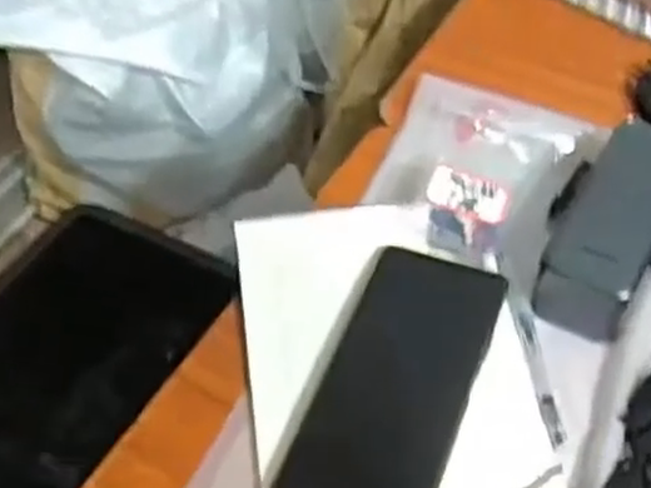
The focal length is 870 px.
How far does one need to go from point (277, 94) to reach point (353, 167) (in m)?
0.55

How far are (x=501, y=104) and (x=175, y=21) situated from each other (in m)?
0.55

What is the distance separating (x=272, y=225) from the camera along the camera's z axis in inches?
20.51

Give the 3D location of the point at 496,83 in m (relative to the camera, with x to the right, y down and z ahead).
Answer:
(0.120, -0.112, 0.606)

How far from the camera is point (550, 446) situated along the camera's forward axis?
17.04 inches

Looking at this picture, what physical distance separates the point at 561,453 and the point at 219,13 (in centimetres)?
78.1

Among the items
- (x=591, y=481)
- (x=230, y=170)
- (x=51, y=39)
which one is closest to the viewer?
(x=591, y=481)

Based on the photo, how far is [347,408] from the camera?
44.8cm

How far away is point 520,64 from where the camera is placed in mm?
613

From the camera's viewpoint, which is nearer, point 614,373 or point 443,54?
point 614,373

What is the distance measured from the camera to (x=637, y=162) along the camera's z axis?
1.622 ft

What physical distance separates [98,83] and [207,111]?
0.400 ft

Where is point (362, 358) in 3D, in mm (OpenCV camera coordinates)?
(20, 62, 463)

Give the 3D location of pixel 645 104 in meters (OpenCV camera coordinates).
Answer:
(0.215, -0.094, 0.571)

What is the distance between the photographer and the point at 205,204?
45.90 inches

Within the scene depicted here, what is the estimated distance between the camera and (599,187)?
0.49m

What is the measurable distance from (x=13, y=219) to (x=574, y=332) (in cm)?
97.1

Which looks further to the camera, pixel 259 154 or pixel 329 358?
pixel 259 154

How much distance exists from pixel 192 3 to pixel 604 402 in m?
0.75

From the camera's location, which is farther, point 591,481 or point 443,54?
point 443,54

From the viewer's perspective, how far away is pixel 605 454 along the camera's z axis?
1.391ft

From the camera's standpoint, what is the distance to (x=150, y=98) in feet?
3.51

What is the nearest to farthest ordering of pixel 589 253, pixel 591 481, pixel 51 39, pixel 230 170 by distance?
pixel 591 481, pixel 589 253, pixel 51 39, pixel 230 170
